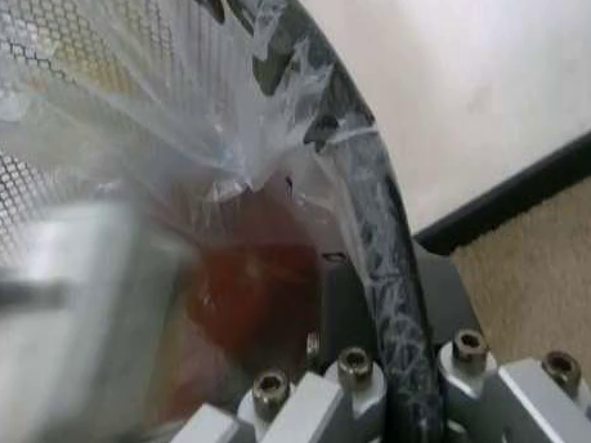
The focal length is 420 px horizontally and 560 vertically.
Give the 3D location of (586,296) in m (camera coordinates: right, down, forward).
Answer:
(0.334, 0.064, 0.448)

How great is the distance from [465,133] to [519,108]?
0.067 metres

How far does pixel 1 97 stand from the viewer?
0.161 m

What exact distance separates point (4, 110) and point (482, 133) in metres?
0.455

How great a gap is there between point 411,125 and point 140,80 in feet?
1.184

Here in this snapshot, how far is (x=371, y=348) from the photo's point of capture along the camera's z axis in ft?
0.312

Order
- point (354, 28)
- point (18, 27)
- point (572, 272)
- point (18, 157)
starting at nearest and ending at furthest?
point (18, 27)
point (18, 157)
point (354, 28)
point (572, 272)

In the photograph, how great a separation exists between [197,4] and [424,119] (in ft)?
1.254

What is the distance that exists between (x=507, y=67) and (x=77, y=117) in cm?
42.9

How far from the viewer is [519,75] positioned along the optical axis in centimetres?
44.9

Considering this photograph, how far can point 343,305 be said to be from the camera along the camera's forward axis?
4.17 inches

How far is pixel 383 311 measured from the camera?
0.090 m

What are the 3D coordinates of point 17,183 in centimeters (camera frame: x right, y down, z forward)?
(-11.2, -1.1, 17.9)

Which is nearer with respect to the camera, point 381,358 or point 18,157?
point 381,358

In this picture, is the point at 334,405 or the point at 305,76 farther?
the point at 305,76

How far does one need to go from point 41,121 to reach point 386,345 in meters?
0.149

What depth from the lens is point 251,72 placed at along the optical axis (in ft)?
0.375

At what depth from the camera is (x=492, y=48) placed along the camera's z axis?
42.9 cm

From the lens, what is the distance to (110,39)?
0.475 ft

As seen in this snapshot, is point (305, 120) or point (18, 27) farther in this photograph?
point (18, 27)

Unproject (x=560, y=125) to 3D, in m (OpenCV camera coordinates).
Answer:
(0.326, -0.089, 0.489)

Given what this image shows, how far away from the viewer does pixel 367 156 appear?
0.312 ft

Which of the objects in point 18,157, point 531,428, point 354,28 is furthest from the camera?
point 354,28
